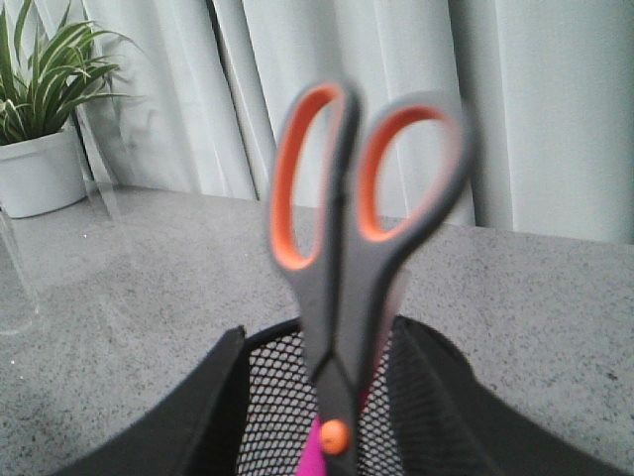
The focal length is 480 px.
Tell me how much more distant the spot at pixel (x=322, y=217) is than the spot at pixel (x=164, y=431).
1.8 inches
At what distance from the camera does the spot at pixel (x=33, y=423) appear?
12.1 inches
Please report the distance between the lens and the spot at pixel (x=191, y=86).
28.3 inches
Estimate the distance from the camera to the spot at pixel (x=544, y=174).
16.6 inches
How far away does the spot at pixel (x=212, y=106) sit from the point where this was shot?
26.8 inches
